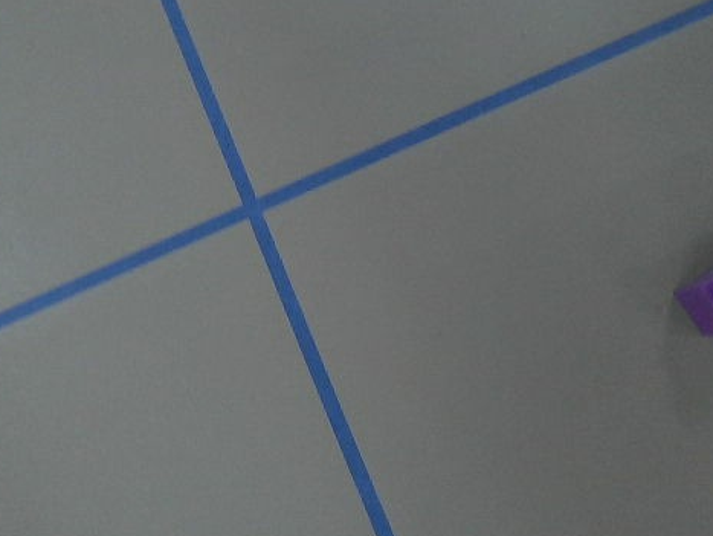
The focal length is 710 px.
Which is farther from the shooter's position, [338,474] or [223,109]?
[223,109]

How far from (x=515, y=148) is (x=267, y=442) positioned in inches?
9.53

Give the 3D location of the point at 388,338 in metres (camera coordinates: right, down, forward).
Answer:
(0.020, 0.044, 0.446)

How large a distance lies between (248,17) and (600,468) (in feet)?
1.20

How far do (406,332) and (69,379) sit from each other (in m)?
0.22

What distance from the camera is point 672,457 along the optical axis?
16.85 inches

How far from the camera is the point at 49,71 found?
481 mm

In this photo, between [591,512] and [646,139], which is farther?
[646,139]

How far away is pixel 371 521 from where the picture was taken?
1.414 ft

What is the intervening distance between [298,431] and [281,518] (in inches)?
2.08

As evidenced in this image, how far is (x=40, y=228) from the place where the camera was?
46.6 centimetres

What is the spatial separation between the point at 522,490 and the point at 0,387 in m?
0.34

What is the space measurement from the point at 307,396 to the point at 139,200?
170mm

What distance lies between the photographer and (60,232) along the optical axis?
0.47 m

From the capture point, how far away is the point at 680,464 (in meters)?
0.43

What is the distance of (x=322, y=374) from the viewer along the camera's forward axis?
44.4 centimetres

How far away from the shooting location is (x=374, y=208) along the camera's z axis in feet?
1.50

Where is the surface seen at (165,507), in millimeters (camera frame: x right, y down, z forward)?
(-119, 149, 438)

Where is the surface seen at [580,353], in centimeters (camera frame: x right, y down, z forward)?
(13.6, 5.2, 43.9)

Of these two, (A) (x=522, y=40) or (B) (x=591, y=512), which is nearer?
(B) (x=591, y=512)

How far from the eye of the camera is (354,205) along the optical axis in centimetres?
45.8
